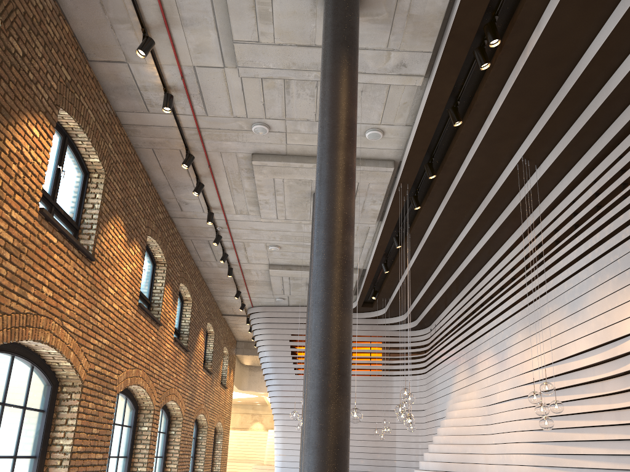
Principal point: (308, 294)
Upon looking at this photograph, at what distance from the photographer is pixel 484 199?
30.3ft

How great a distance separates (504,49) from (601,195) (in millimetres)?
2235

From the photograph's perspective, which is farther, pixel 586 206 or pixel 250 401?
pixel 250 401

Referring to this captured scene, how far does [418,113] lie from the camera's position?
763 centimetres

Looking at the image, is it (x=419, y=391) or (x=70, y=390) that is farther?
(x=419, y=391)

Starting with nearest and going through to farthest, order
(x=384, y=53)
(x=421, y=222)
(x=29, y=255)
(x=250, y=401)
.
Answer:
1. (x=29, y=255)
2. (x=384, y=53)
3. (x=421, y=222)
4. (x=250, y=401)

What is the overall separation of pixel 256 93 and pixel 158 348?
5748 mm

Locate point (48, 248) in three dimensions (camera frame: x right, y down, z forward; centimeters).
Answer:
(-295, -52, 615)

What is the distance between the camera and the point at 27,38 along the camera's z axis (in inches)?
216

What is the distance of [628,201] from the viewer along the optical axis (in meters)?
6.15

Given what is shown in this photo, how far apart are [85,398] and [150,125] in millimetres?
4141

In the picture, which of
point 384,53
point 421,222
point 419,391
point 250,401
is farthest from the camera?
point 250,401

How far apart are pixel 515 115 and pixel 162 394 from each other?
856 cm

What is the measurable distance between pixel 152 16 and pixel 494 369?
8.07 m

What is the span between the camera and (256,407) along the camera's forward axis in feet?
123

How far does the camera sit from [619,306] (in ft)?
20.4

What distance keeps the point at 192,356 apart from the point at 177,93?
835 centimetres

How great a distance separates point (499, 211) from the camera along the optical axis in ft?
30.4

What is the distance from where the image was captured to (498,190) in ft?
28.1

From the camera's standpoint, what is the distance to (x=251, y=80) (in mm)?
7158

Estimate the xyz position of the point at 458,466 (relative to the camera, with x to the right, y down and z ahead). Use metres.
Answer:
(2.96, 3.42, 10.77)

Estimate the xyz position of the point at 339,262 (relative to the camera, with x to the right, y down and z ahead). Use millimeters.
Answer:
(263, -274, 4657)

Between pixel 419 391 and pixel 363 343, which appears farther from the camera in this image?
pixel 363 343
